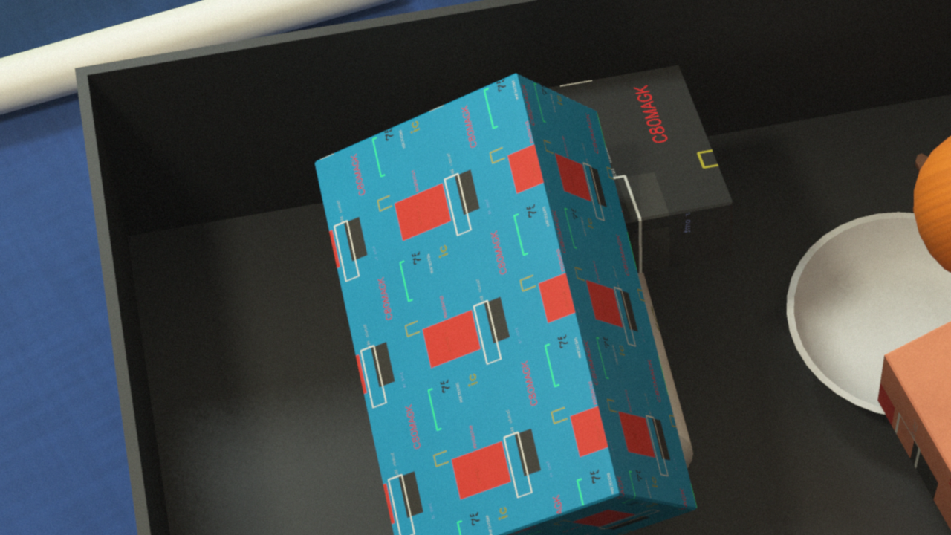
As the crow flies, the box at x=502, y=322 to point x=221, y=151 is 8.2 inches.
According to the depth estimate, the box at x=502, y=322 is 35.4 inches from the camera.
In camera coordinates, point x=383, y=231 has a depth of 36.7 inches.
